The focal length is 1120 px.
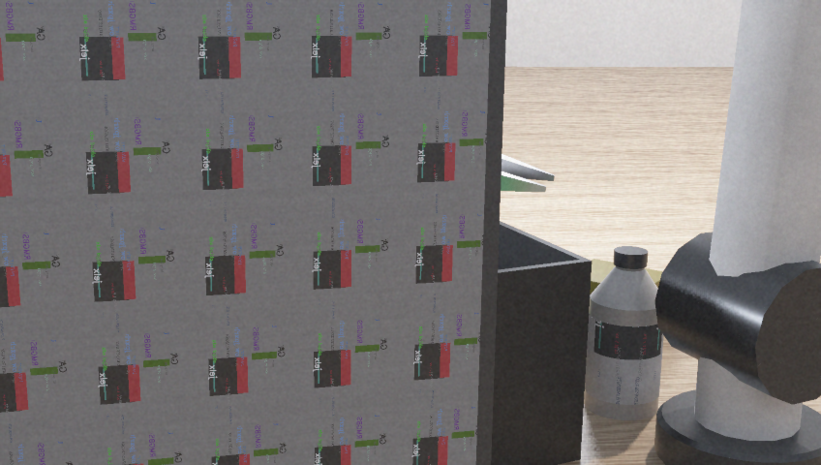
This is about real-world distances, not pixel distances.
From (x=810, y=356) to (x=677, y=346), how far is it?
4.54 inches

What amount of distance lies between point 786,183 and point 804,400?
169 mm

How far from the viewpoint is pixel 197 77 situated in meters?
0.541

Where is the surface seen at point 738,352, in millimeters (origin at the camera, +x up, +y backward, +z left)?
(-90, -844, -247)

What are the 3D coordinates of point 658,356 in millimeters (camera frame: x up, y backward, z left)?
(-111, -999, -221)

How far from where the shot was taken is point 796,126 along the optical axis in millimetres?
823

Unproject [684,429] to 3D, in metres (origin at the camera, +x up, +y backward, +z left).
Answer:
(-0.158, -0.899, -0.219)

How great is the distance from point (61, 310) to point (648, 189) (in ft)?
5.026

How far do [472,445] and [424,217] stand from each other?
0.135 metres

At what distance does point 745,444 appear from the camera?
34.41 inches

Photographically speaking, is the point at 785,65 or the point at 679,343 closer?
the point at 785,65

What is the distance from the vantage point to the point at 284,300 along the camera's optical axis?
1.899 ft

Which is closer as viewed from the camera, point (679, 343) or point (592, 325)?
point (679, 343)

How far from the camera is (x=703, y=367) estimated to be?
0.901 meters

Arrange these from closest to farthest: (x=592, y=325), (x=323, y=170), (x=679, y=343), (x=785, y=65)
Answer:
1. (x=323, y=170)
2. (x=785, y=65)
3. (x=679, y=343)
4. (x=592, y=325)

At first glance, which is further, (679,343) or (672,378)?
(672,378)

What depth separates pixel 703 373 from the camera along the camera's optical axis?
0.902 metres

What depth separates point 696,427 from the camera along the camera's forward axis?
903 millimetres

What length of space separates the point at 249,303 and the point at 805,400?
488 millimetres

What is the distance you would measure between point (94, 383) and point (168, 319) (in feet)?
0.162

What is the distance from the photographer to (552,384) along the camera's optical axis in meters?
0.891

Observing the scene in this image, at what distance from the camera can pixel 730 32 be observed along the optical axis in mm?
4007

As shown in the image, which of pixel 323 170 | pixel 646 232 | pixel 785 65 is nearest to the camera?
pixel 323 170
